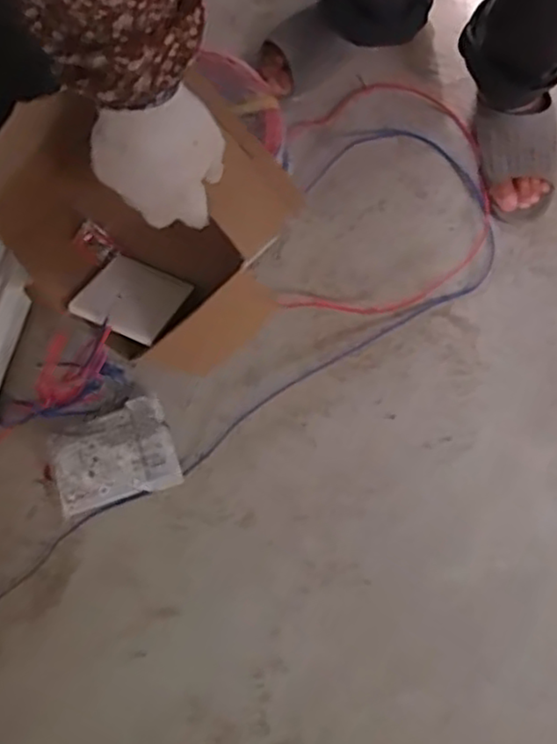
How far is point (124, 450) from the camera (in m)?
0.698
